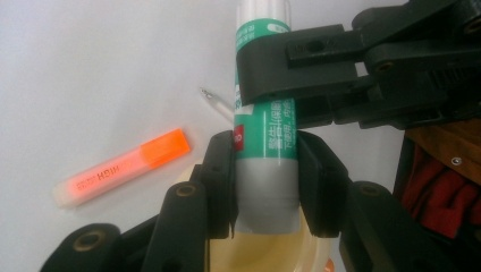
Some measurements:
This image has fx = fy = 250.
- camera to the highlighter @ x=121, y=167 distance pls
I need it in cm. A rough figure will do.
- Close to 22 cm.
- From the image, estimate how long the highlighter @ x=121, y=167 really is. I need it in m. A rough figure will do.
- 0.12 m or so.
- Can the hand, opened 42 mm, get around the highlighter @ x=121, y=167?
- yes
